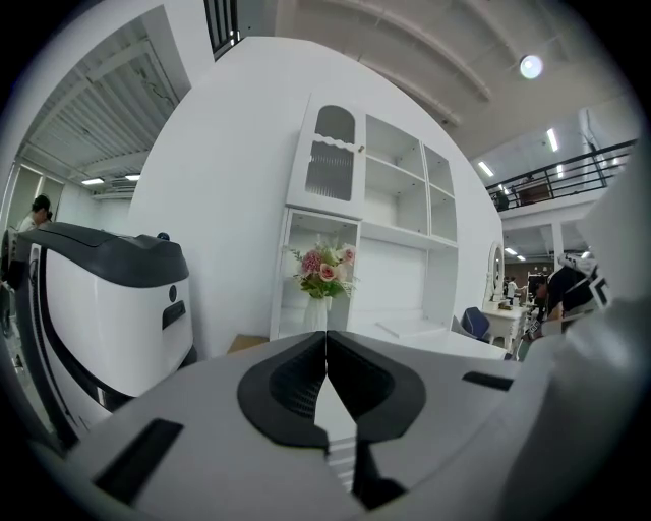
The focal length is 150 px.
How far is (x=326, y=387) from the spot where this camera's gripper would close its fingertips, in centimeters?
34.2

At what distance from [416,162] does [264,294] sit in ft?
3.775

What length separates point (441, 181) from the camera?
86.9 centimetres

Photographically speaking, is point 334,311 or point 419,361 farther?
point 334,311

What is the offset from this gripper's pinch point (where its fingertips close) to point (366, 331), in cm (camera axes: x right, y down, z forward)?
(20.8, 31.6, 62.6)

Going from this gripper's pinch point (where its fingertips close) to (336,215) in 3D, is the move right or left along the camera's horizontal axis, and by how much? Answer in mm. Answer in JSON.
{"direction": "right", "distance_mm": 35}

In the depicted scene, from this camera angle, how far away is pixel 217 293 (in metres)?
0.660

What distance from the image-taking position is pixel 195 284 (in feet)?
2.072

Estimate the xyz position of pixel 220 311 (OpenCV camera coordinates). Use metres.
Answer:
(-0.520, 0.261, 0.660)

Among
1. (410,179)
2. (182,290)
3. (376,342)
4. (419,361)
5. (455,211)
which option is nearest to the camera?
(419,361)

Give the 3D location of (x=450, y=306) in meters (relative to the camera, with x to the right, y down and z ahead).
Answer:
(0.769, 0.290, 0.771)

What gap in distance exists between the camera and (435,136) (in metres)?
1.147

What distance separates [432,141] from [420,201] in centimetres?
107.1

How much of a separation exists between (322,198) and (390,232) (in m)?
0.369

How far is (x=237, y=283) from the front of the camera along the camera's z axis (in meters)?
0.689

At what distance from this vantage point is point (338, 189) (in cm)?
55.6

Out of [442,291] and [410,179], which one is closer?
[410,179]

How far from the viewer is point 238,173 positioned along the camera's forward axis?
691 millimetres

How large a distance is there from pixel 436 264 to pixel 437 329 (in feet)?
1.398

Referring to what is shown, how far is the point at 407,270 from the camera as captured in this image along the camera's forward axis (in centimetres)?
95.7

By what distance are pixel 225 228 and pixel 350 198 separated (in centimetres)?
60.4

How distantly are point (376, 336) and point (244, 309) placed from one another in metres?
0.659

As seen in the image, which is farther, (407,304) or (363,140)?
(407,304)

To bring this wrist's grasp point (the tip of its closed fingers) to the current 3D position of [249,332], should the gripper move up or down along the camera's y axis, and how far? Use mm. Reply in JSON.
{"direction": "down", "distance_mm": 315}

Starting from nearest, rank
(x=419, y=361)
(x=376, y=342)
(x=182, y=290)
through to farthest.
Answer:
1. (x=419, y=361)
2. (x=376, y=342)
3. (x=182, y=290)

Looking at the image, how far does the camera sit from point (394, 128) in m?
0.689

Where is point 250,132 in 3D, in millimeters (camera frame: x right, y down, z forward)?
(-435, -748, 703)
